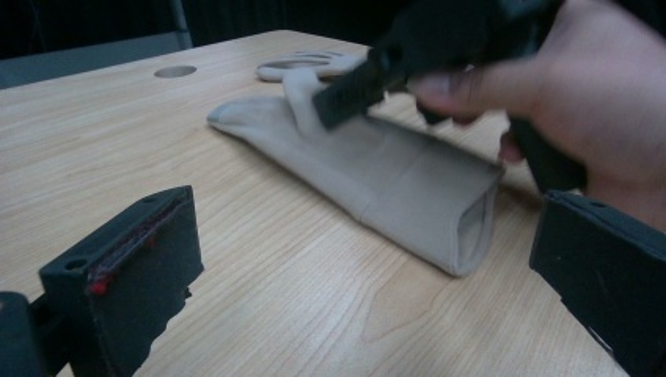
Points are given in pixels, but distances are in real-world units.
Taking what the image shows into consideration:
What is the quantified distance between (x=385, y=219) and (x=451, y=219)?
3.5 centimetres

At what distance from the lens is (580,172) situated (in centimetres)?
15.4

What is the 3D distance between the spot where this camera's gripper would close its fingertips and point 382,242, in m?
0.074

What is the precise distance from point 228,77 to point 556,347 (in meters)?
0.393

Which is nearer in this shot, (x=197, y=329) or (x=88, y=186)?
(x=197, y=329)

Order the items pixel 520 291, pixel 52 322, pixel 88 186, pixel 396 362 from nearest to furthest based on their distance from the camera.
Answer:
pixel 52 322
pixel 396 362
pixel 520 291
pixel 88 186

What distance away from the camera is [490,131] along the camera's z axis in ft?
0.939

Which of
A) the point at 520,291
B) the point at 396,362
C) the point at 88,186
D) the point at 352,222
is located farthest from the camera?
the point at 88,186

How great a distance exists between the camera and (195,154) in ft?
0.843

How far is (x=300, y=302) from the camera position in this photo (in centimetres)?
15.2

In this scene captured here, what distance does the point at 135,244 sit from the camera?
67 mm

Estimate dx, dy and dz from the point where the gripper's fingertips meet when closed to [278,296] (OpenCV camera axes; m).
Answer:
(-0.034, 0.041, 0.041)

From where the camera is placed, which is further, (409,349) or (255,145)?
(255,145)

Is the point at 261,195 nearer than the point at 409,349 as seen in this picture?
No

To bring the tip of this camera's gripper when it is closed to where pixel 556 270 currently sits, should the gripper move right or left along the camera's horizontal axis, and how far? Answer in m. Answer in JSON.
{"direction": "right", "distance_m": 0.044}

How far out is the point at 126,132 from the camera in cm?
28.8

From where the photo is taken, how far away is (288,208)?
20.6 cm

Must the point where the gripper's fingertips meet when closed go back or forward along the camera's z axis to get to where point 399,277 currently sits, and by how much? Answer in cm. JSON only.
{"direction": "forward", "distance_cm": 5.0}

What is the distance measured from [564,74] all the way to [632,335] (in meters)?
0.103

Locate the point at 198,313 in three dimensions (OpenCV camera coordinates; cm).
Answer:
(-5.8, 5.4, 14.7)

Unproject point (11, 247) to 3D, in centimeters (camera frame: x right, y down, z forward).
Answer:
(-16.9, 3.1, 17.9)

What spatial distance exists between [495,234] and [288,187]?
0.126m

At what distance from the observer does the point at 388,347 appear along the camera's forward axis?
0.135m

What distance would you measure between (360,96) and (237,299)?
0.410 ft

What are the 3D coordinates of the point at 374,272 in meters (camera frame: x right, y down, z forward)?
(0.020, 0.041, 0.166)

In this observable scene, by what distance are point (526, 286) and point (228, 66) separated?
41.1 centimetres

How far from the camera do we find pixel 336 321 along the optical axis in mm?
144
